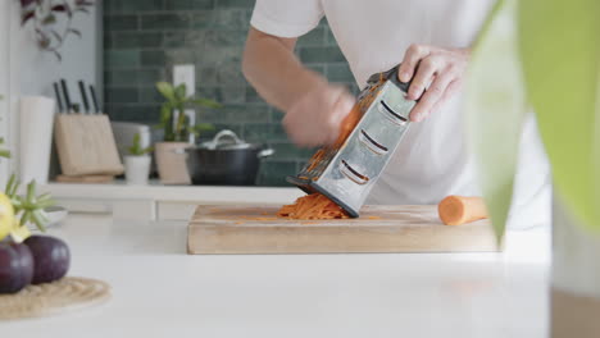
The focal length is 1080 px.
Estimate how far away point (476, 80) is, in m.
1.374
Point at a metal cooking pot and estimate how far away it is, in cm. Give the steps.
Pixel: (226, 160)
Edge pixels: (187, 164), (273, 152)
Size in pixels = √((273 − 187)² + (164 − 152)²) = 87 px
Real size ≈ 26.6 cm
Depth = focal length × real size ÷ size in pixels = 1080 × 26.6 ÷ 87 = 330.2 cm
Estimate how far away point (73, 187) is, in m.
3.296
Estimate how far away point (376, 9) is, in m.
2.510
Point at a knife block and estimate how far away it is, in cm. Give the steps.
Pixel: (86, 145)
Edge pixels: (57, 115), (116, 174)
Size in pixels = √((116 − 57)² + (174 − 115)²) = 83 px
Real size ≈ 26.7 cm
Depth = focal length × real size ÷ size in pixels = 1080 × 26.7 ÷ 83 = 347.4 cm
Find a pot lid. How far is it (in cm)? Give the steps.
Pixel: (226, 141)
Edge pixels: (200, 144), (250, 144)
Size in pixels = 250 − 200 = 50 px
Real size ≈ 16.7 cm
Depth = focal length × real size ÷ size in pixels = 1080 × 16.7 ÷ 50 = 360.7 cm
